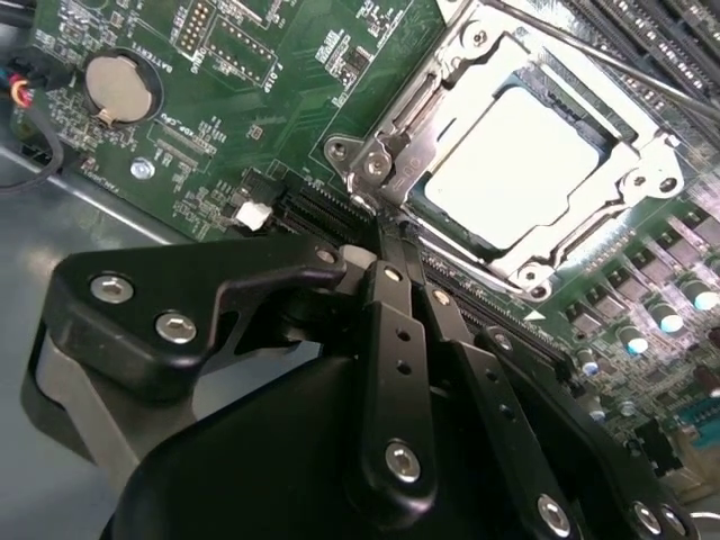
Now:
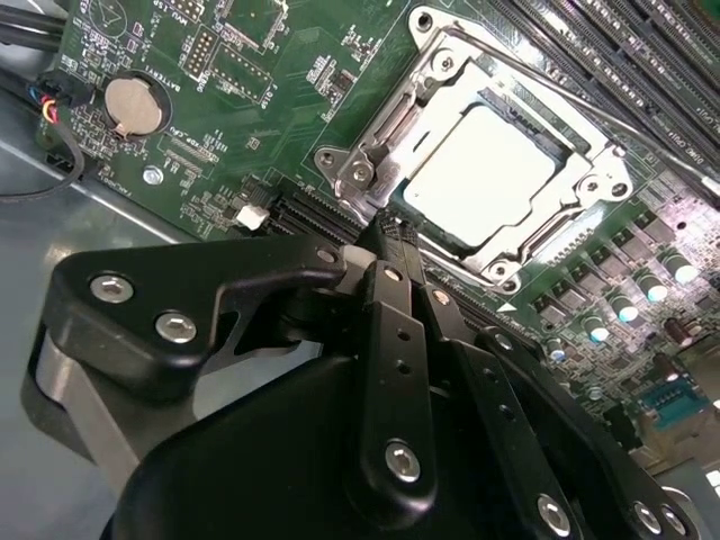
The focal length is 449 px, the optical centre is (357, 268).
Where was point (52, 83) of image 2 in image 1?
[23, 61]
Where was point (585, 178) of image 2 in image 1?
[631, 171]
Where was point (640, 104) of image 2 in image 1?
[698, 85]
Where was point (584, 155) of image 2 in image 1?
[631, 145]
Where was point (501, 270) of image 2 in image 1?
[531, 275]
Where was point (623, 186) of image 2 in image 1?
[673, 180]
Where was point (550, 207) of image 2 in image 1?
[590, 205]
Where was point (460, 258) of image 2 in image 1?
[486, 261]
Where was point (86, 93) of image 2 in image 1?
[64, 75]
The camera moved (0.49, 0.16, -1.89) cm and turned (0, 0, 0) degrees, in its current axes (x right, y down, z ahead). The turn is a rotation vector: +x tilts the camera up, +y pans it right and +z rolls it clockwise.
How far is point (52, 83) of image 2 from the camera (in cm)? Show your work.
Same point in image 1: (23, 61)
Lens distortion: small
Corrected for the turn = (23, 61) rotated by (0, 0, 0) degrees = (23, 61)
Disparity in x = 23 - 52 = -29 px
Pixels from centre = 23 - 357 = -334 px
Depth = (focal length × move right - pixels from centre × move ahead) / disparity = (449 × 0.49 - (-334) × (-1.89)) / (-29) = (220.01 - 631.26) / (-29) = -411.25 / (-29) = 14.2 cm
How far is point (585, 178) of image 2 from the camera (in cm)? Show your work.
Same point in image 1: (631, 171)
Lens distortion: small
Corrected for the turn = (631, 171) rotated by (0, 0, 0) degrees = (631, 171)
Disparity in x = 631 - 585 = 46 px
Pixels from centre = 631 - 357 = 274 px
Depth = (focal length × move right - pixels from centre × move ahead) / disparity = (449 × 0.49 - 274 × (-1.89)) / 46 = (220.01 - (-517.86)) / 46 = 737.87 / 46 = 16.0 cm
